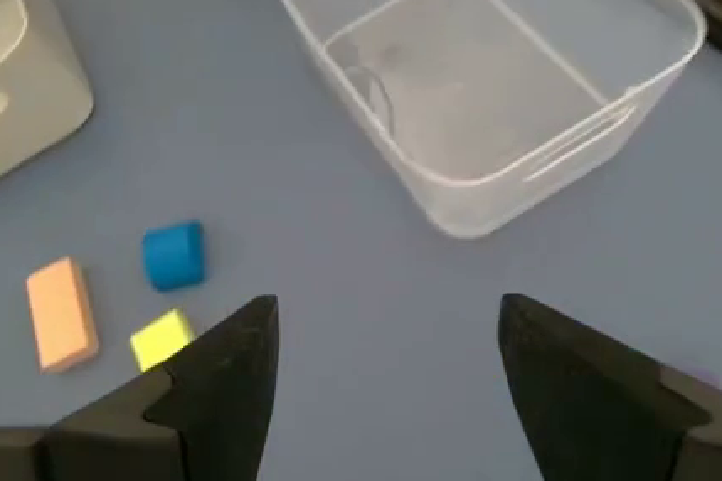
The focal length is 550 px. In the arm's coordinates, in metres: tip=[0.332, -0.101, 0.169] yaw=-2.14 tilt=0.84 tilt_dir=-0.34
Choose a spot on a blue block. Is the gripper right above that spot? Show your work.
Blue block: pixel (172, 244)
Going straight down, the gripper lands at: (443, 415)
Gap right in the image ≈ -0.141 m
Gap up in the image ≈ 0.091 m
Image right, in the arm's axes = (cos(yaw), sin(yaw)) = (cos(-2.14), sin(-2.14)) = (-0.539, -0.842)
Image up, in the arm's axes = (-sin(yaw), cos(yaw)) = (0.842, -0.539)
Move = gap right × image right + gap up × image up = -0.141 × (-0.539, -0.842) + 0.091 × (0.842, -0.539) = (0.153, 0.070) m
Target = tip + move = (0.332, -0.101) + (0.153, 0.070) = (0.485, -0.031) m
Distance to move = √(0.153² + 0.070²) = 0.168 m
Lined up (within 0.02 m)? 0.168 ≥ 0.02, so no
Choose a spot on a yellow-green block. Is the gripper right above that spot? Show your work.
Yellow-green block: pixel (165, 337)
Going straight down, the gripper lands at: (443, 415)
Gap right in the image ≈ -0.144 m
Gap up in the image ≈ 0.041 m
Image right, in the arm's axes = (cos(yaw), sin(yaw)) = (cos(-2.14), sin(-2.14)) = (-0.539, -0.842)
Image up, in the arm's axes = (-sin(yaw), cos(yaw)) = (0.842, -0.539)
Move = gap right × image right + gap up × image up = -0.144 × (-0.539, -0.842) + 0.041 × (0.842, -0.539) = (0.112, 0.099) m
Target = tip + move = (0.332, -0.101) + (0.112, 0.099) = (0.444, -0.002) m
Distance to move = √(0.112² + 0.099²) = 0.149 m
Lined up (within 0.02 m)? 0.149 ≥ 0.02, so no
